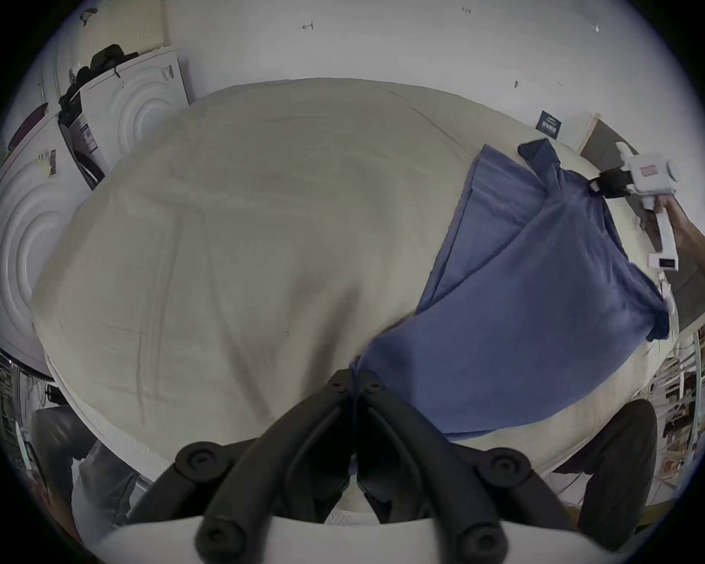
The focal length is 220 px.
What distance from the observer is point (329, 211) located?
0.631 ft

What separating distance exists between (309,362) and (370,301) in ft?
0.195

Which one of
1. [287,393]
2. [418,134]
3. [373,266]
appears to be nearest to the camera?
[287,393]

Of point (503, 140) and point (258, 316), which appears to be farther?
point (503, 140)

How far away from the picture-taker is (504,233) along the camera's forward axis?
0.210 m

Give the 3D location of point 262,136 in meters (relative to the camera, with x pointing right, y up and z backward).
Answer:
(-0.139, 0.224, -0.272)

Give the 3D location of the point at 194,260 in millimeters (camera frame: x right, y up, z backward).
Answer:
(-142, 19, -163)

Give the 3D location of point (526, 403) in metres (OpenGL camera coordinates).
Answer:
(0.150, -0.105, -0.130)

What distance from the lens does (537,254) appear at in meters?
0.195

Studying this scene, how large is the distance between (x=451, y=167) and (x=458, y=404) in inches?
10.88

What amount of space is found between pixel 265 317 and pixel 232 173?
0.639 feet

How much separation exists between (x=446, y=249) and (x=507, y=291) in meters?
0.075

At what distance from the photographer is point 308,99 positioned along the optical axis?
0.397m

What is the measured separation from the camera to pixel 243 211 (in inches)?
7.48

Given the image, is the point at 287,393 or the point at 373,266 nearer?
the point at 287,393

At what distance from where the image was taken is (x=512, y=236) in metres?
0.210

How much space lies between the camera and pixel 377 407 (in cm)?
7.2

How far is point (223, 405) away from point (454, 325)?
0.179m

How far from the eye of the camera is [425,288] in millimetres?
165

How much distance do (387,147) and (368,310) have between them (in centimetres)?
23.2

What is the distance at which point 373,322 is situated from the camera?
0.150m

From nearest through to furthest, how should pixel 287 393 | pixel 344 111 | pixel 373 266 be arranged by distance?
pixel 287 393 < pixel 373 266 < pixel 344 111

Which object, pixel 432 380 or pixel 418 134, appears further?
pixel 418 134
